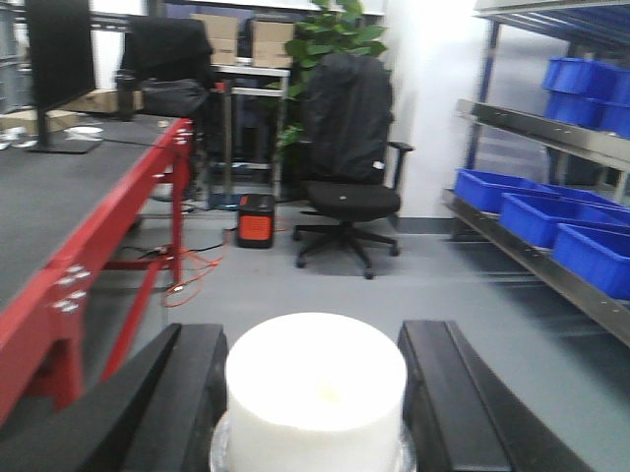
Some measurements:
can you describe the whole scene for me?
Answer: it's a workshop-like room with a grey floor, a long table with a red frame on the left and blue bins on a rack on the right. a black office chair stands towards the back, near a leafy green plant and some cardboard boxes. up close, black gripper fingers sit on either side of a round white object.
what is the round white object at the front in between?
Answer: it's between the two black gripper fingers.
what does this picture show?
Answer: a gripper's view of a white rounded object between its black fingers, in a room with a red-framed table, a black office chair and blue bins.
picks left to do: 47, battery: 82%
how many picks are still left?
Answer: there are 47 picks left.
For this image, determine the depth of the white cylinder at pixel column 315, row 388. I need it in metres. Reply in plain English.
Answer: It's roughly 0.10 m from the lens.
